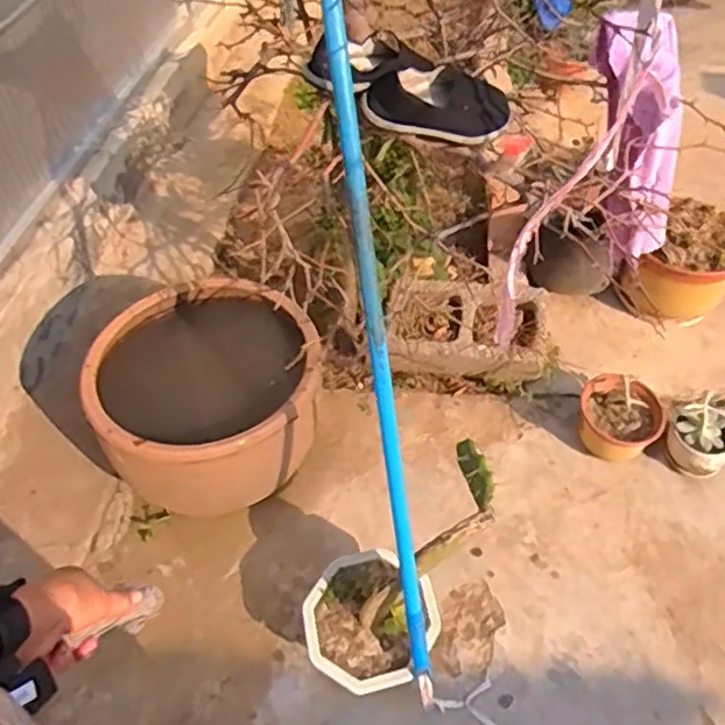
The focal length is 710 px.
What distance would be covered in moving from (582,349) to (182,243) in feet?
3.568

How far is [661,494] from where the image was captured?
1496 mm

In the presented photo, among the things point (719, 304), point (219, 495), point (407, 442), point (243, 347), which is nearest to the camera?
point (219, 495)

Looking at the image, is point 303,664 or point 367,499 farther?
point 367,499

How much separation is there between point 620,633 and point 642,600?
0.275 ft

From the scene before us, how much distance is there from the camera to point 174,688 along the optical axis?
4.325 ft

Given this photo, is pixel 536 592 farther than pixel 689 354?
No

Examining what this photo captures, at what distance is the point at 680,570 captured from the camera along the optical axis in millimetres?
1391

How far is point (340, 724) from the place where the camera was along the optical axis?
1237 mm

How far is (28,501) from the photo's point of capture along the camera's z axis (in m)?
1.496

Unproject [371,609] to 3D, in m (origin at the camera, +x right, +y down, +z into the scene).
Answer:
(0.023, 0.396, 1.224)

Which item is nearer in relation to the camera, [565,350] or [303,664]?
[303,664]

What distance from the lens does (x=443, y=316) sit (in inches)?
62.55

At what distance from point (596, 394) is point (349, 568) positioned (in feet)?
2.109

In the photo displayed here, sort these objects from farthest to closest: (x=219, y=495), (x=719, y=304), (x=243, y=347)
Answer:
(x=719, y=304)
(x=243, y=347)
(x=219, y=495)

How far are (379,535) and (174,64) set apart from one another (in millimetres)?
1557

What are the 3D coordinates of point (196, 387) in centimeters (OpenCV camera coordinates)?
(-29.7, 3.8, 135.9)

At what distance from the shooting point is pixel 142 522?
149.4cm

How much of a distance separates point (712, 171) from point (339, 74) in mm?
1889

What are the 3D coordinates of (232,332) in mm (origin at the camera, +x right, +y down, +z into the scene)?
(-245, -65, 1418)

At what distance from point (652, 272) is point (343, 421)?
31.86 inches

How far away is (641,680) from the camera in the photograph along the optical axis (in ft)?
4.164

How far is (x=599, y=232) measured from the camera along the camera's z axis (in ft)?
3.400
